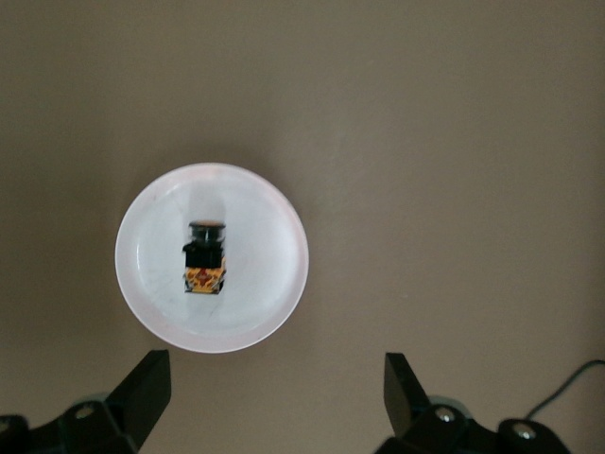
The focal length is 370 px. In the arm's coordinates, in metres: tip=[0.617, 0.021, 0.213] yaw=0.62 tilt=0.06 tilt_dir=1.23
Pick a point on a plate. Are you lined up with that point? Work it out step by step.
Plate: at (260, 289)
Where the gripper would land: (282, 271)
Offset right in the picture ≈ -0.023 m
Offset up in the picture ≈ -0.018 m
Picture right, in the arm's axes = (cos(yaw), sin(yaw)) = (cos(0.62), sin(0.62)) = (0.814, 0.581)
Picture up, in the arm's axes = (-sin(yaw), cos(yaw)) = (-0.581, 0.814)
Move = offset right × picture right + offset up × picture up = -0.023 × (0.814, 0.581) + (-0.018) × (-0.581, 0.814) = (-0.008, -0.028) m
Target = tip + move = (0.617, 0.021) + (-0.008, -0.028) = (0.609, -0.007) m
Length of the move = √((-0.008)² + (-0.028)²) = 0.029 m
Lined up (within 0.02 m)? 0.029 ≥ 0.02, so no
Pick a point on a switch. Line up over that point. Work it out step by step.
Switch: at (205, 257)
Where the gripper would land: (282, 271)
Offset right in the picture ≈ -0.072 m
Offset up in the picture ≈ 0.018 m
Picture right, in the arm's axes = (cos(yaw), sin(yaw)) = (cos(0.62), sin(0.62)) = (0.814, 0.581)
Picture up, in the arm's axes = (-sin(yaw), cos(yaw)) = (-0.581, 0.814)
Move = offset right × picture right + offset up × picture up = -0.072 × (0.814, 0.581) + 0.018 × (-0.581, 0.814) = (-0.069, -0.027) m
Target = tip + move = (0.617, 0.021) + (-0.069, -0.027) = (0.548, -0.006) m
Length of the move = √((-0.069)² + (-0.027)²) = 0.074 m
Lined up to begin with (within 0.02 m)? 0.074 ≥ 0.02, so no
